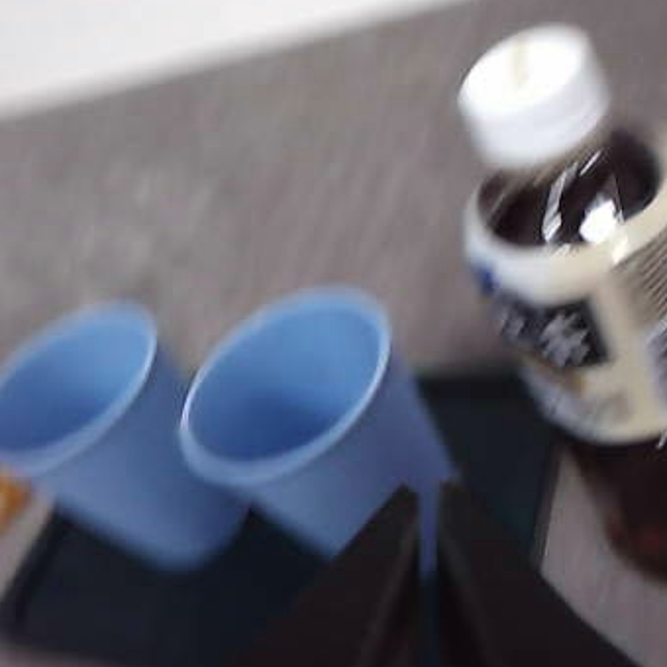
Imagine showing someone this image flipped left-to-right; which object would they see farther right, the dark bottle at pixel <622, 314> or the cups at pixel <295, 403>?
the cups

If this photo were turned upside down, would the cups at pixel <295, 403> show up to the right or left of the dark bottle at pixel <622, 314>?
right

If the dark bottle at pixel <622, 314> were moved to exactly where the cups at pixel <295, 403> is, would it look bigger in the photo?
no

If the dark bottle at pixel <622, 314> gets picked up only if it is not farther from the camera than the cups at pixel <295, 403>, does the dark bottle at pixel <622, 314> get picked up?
yes

